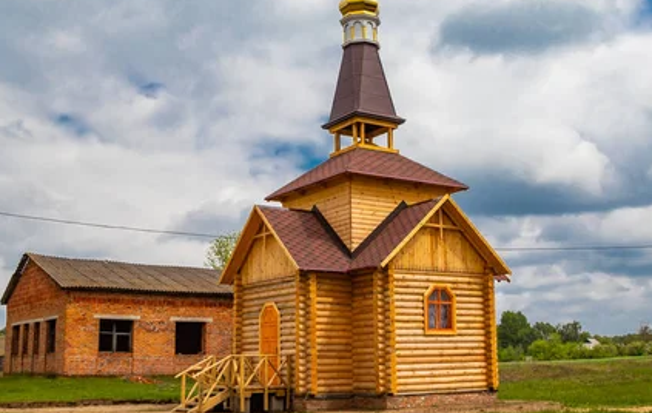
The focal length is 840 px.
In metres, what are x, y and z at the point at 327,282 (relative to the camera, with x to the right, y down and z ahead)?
(0.05, 2.06, 22.75)

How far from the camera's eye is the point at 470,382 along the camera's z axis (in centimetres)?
2354

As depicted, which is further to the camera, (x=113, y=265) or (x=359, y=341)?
(x=113, y=265)

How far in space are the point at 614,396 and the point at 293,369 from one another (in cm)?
981

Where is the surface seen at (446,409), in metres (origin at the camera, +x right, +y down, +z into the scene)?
(3.16, 5.32, 22.06)

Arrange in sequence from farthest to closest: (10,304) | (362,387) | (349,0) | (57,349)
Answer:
(10,304)
(57,349)
(349,0)
(362,387)

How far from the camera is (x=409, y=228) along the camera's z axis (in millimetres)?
22410

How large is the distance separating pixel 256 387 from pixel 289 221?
15.7ft

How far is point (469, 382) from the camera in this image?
23493 millimetres

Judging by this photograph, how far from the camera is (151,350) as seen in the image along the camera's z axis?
39.0 metres

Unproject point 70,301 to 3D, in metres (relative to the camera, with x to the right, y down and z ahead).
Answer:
(-11.13, 4.12, 37.19)

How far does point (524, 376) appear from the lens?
42.0 m

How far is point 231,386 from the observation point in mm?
21965

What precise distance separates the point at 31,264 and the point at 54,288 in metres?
3.86

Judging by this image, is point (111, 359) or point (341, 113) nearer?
point (341, 113)

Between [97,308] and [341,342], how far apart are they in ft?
60.1

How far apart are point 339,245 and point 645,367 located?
27103mm

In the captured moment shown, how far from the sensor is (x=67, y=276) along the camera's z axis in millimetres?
38542

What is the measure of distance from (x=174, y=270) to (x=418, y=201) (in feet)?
71.6

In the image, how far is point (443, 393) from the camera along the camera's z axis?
22885mm

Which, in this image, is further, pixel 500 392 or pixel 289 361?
pixel 500 392

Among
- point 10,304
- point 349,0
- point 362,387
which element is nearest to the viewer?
point 362,387

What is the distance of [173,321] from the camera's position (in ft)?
131
